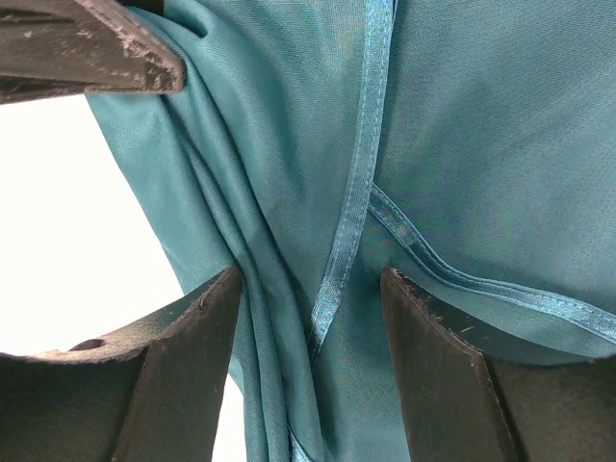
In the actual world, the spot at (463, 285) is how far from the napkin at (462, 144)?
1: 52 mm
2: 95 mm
1
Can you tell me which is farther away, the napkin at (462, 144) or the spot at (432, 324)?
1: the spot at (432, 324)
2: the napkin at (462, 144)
2
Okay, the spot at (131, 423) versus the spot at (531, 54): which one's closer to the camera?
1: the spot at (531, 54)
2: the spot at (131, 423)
2
